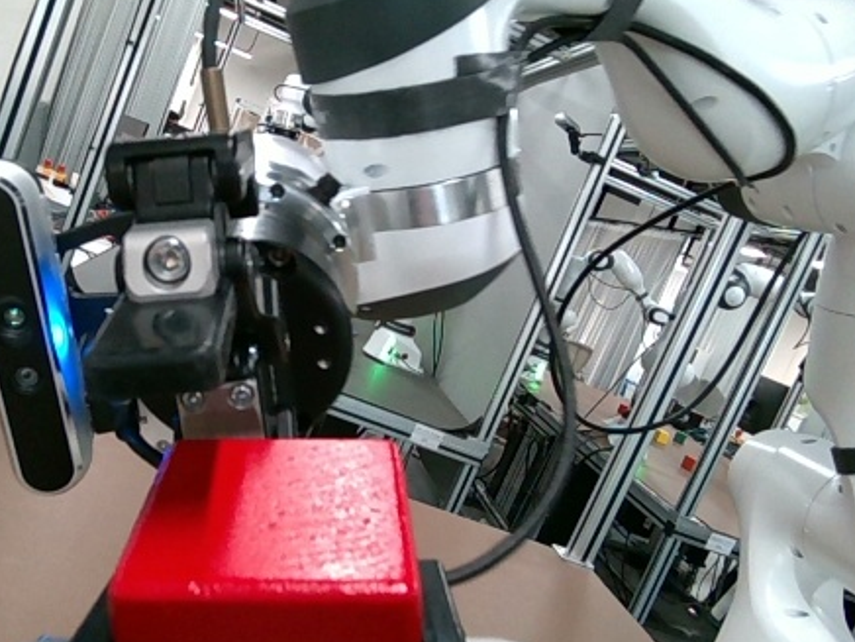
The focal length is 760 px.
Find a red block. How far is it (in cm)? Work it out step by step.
Pixel: (269, 599)
Edge pixels: (110, 606), (422, 606)
Span in the image = 422 − 110 = 312 px
True span ≈ 5.0 cm
Depth = focal length × true span ÷ span in the image = 760 × 5.0 ÷ 312 = 12.2 cm
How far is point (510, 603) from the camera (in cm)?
108.3
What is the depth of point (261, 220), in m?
0.249
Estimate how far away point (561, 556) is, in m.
1.371
